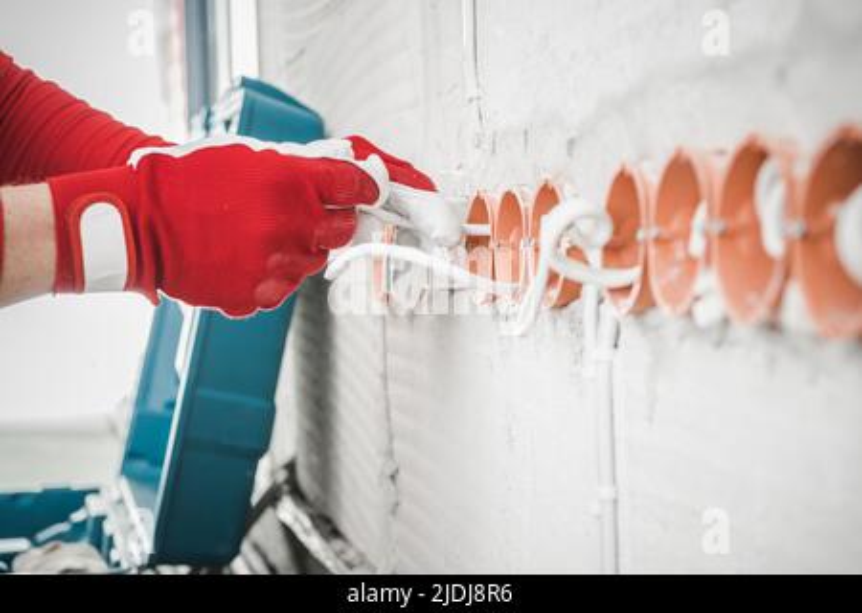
measured depth of the white electrical wire at (x=552, y=255): 0.671 m.
lens-to-red glove at (x=209, y=223) distance: 0.794 m.
the spot at (x=671, y=253) depth (from camera): 0.656 m.
the white electrical wire at (x=552, y=255)–the red glove at (x=209, y=223) distance: 0.249 m.
